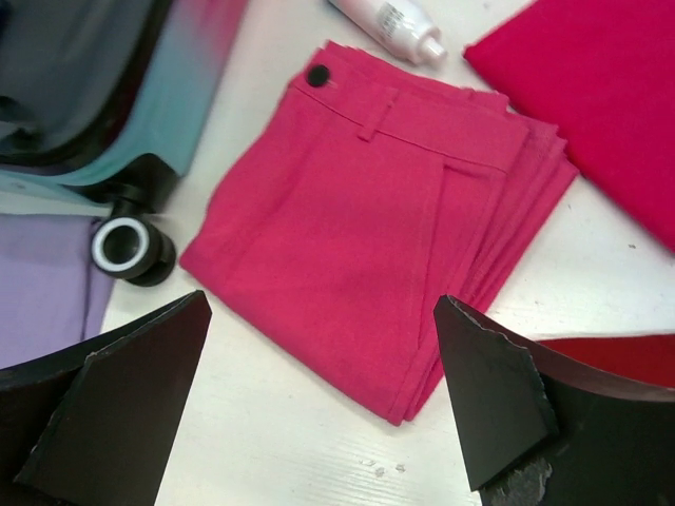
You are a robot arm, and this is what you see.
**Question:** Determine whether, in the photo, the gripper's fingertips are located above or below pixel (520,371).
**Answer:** The gripper's fingertips appear above pixel (520,371) in the photo.

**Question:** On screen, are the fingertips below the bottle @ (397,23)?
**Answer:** Yes.

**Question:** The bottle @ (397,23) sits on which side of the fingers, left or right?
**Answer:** Easy: right.

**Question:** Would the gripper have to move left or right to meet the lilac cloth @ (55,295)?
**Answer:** Pretty sure it's left.

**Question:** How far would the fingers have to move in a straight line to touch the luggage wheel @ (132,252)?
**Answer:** Roughly 0.245m.

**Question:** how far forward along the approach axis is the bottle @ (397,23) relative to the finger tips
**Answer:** Roughly 0.299m.

